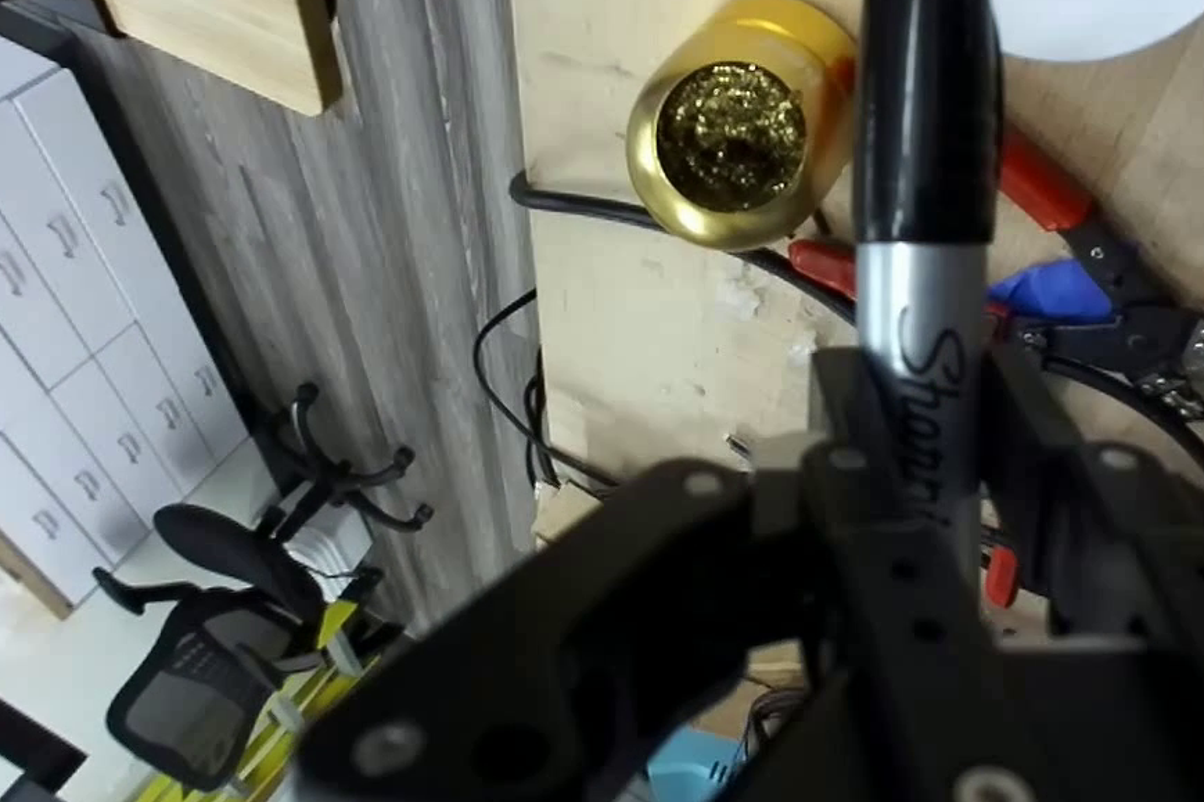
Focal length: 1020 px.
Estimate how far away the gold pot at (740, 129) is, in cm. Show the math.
Actual size ≈ 8.5 cm
Edge pixels: (670, 231), (824, 12)
Apparent size = √((824 - 670)² + (231 - 12)²) = 268 px
Depth = focal length · actual size / apparent size = 1020 · 8.5 / 268 = 32.4 cm
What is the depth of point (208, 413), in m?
3.670
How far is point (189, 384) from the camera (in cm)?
350.6
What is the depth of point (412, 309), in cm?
278.3
